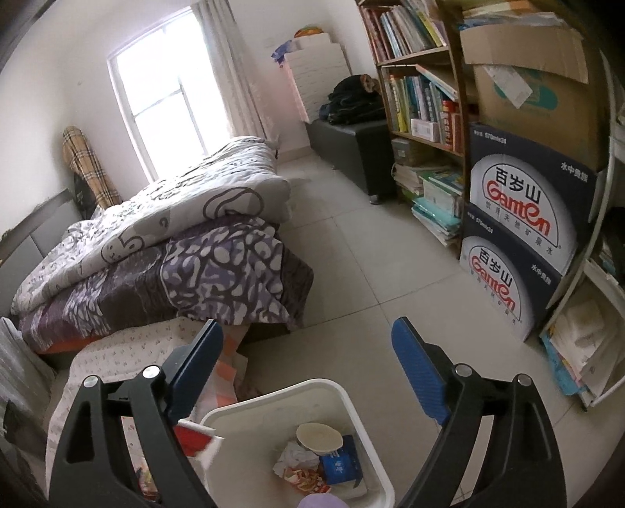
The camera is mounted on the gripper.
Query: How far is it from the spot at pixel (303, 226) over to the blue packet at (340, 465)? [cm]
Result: Best guess: 100.1 centimetres.
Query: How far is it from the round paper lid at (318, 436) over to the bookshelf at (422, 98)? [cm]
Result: Best guess: 99.9 centimetres.
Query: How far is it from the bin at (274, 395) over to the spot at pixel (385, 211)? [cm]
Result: Best guess: 97.8 centimetres.
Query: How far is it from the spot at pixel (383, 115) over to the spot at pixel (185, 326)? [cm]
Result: Best guess: 125.8 centimetres.
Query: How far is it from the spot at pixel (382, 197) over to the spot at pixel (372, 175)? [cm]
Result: Best guess: 15.0 centimetres.
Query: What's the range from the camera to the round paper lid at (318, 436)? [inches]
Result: It's about 13.7 inches away.
